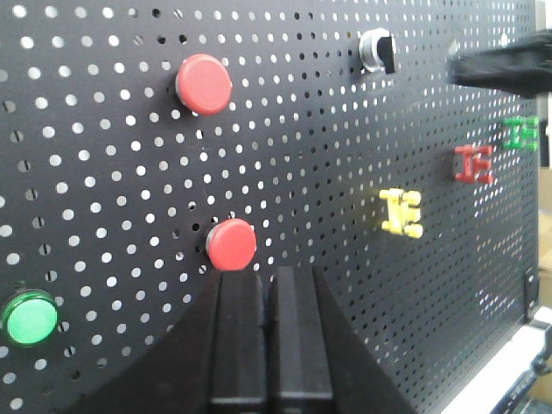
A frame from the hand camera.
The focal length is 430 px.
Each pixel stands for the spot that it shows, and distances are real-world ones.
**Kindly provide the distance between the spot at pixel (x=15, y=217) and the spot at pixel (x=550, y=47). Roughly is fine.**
31 centimeters

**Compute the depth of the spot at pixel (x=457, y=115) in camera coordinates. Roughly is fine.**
53 centimeters

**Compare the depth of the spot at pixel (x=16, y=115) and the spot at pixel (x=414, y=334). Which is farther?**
the spot at pixel (x=414, y=334)

